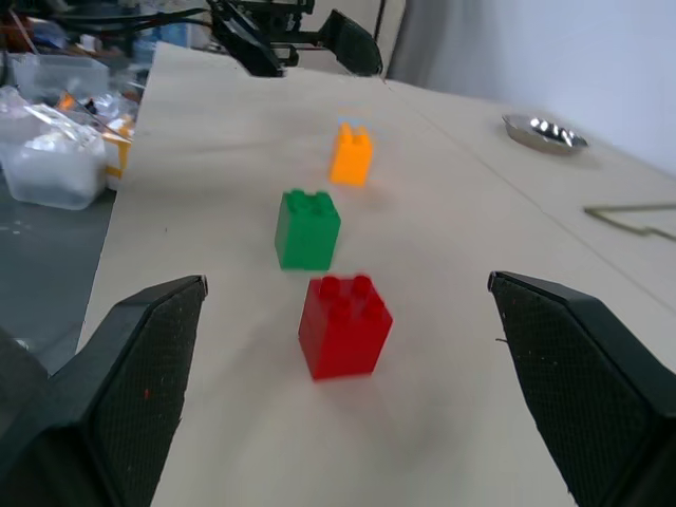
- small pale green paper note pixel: no small pale green paper note visible
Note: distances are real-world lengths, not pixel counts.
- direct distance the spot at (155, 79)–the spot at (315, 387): 474 millimetres
